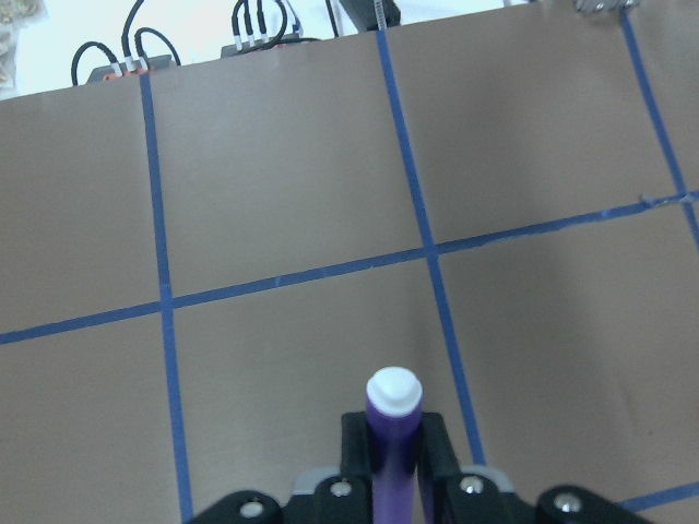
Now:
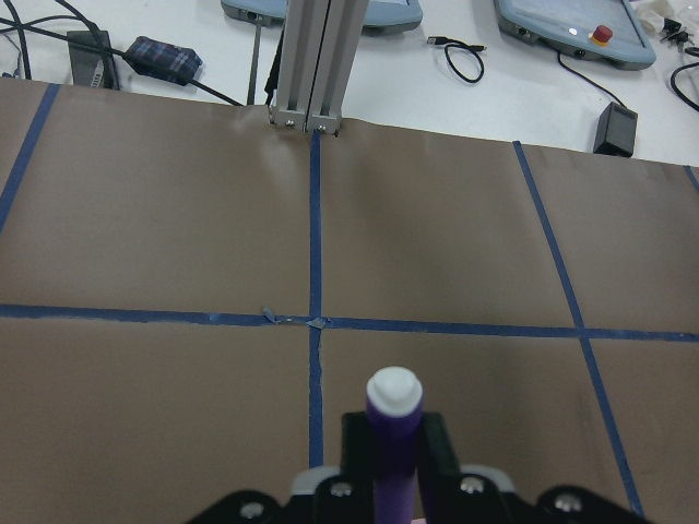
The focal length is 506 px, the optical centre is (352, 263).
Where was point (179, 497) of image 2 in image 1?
[638, 349]
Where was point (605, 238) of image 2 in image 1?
out of view
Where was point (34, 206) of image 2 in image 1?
[428, 157]
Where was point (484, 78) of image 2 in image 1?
out of view
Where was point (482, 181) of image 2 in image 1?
out of view
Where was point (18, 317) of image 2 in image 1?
[467, 248]
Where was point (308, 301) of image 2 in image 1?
[670, 182]
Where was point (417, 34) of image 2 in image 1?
out of view
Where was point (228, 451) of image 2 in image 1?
[658, 312]
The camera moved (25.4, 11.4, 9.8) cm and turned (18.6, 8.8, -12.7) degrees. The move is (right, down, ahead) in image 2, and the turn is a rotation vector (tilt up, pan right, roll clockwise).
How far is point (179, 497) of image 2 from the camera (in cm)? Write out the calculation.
Match in image 1: (638, 349)
Lens distortion: small
Corrected for the turn = (638, 349) rotated by (-18.6, -8.8, 12.7) degrees = (528, 580)
Shift in x = 528 − 179 = 349 px
Pixels from centre = 528 − 352 = 176 px
Depth = (focal length × move right − pixels from centre × move ahead) / shift = (506 × 25.4 − 176 × 9.8) / 349 = (12852.4 − 1724.8) / 349 = 11127.6 / 349 = 31.9 cm
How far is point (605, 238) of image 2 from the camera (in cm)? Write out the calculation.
Match in image 1: out of view, so can't triangulate
Estimated depth ≈ 53.1 cm
